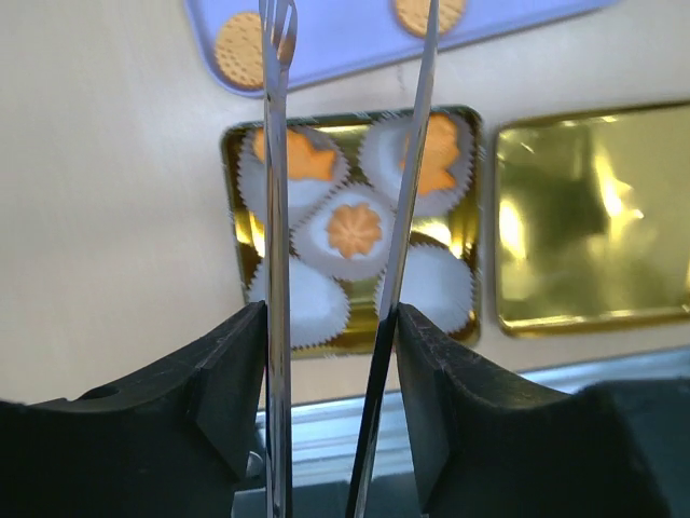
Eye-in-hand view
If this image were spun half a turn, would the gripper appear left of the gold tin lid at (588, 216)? no
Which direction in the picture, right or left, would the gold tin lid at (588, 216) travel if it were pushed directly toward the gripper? left
